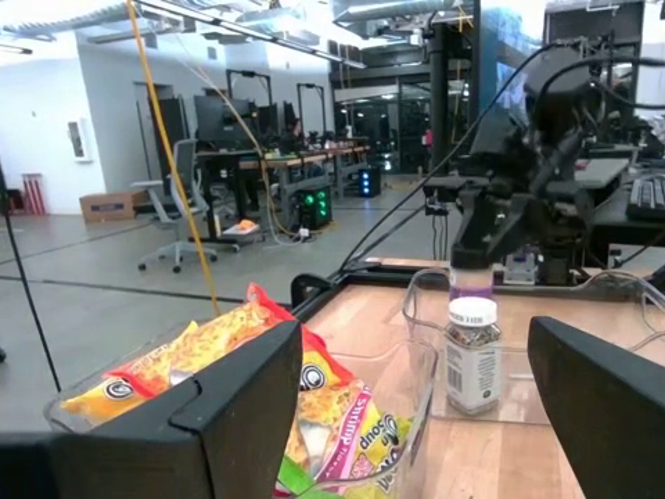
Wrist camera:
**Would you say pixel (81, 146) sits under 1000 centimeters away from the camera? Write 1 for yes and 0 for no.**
1

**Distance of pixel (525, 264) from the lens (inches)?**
29.7

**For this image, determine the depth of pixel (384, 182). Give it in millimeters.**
5610

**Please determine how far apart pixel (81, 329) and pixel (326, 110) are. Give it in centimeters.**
391.1

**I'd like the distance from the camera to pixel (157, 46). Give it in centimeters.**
552.4

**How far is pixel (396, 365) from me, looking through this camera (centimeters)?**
53.6

